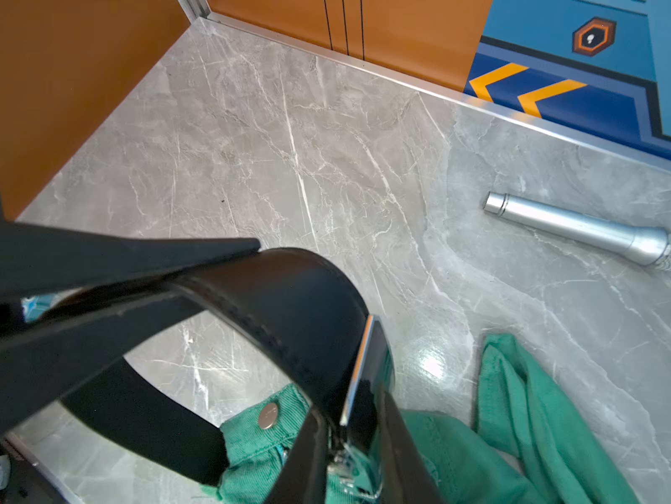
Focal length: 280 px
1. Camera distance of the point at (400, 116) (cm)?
About 47.2 centimetres
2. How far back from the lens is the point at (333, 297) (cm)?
About 9.5 centimetres
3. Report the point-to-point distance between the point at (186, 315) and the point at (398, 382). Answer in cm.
About 32.3 centimetres
